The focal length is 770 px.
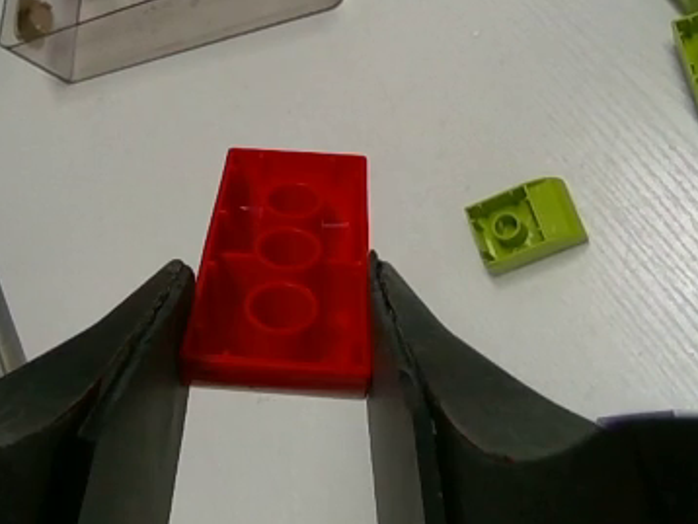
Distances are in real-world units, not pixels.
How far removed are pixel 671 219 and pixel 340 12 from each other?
8.96 inches

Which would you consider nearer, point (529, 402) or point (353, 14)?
point (529, 402)

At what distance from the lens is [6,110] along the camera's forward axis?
1.879 ft

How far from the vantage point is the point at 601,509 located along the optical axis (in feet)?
0.127

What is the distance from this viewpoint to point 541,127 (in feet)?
1.278

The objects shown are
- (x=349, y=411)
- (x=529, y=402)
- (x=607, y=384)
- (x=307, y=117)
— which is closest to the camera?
(x=529, y=402)

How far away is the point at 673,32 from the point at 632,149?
57 mm

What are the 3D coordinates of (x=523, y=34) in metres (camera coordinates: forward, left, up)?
(0.405, -0.094, 0.123)

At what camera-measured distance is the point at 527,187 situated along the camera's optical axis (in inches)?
14.29

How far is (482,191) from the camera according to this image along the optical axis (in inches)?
15.58

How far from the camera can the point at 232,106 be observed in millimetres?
478

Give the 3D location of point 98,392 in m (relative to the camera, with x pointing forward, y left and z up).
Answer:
(0.085, 0.028, -0.014)

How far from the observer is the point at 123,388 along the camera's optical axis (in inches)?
3.55

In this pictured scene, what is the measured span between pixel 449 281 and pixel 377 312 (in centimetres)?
27.7

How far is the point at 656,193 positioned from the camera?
36.0 centimetres

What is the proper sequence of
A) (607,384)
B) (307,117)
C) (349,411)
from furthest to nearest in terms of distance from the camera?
(307,117)
(349,411)
(607,384)

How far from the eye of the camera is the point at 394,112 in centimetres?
42.7

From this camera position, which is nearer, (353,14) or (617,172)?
(617,172)

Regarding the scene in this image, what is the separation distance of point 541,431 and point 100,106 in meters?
0.511

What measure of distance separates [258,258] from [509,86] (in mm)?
297

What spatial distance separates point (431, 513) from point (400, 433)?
1.9 centimetres

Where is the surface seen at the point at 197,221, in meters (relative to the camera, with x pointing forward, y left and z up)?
(0.469, 0.094, 0.026)

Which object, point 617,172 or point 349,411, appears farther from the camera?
point 349,411
